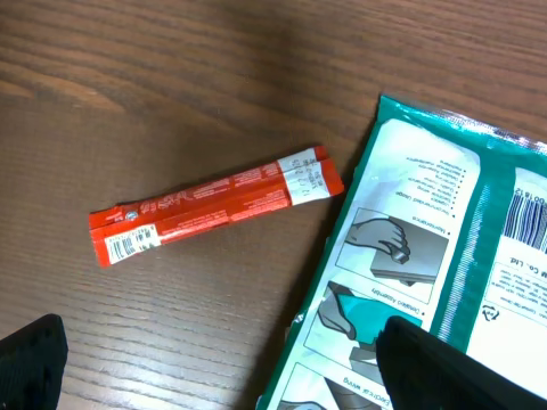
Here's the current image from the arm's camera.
In this image, the depth of the red stick packet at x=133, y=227 is roughly 22.5 centimetres.
The range from the camera to the barcode at x=539, y=226 is 20.2 centimetres.
The left/right gap between the gripper fingers and the red stick packet measures 5.1 centimetres left.
